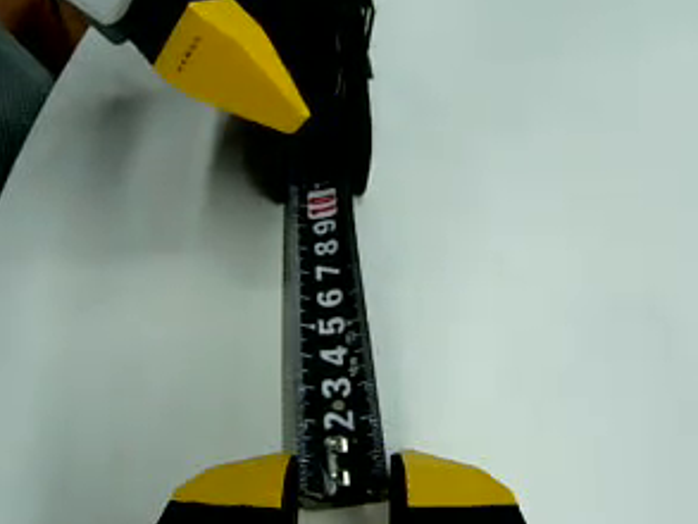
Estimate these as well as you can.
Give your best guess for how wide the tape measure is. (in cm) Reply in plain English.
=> To grasp the tape measure, the gripper must open about 2.3cm.
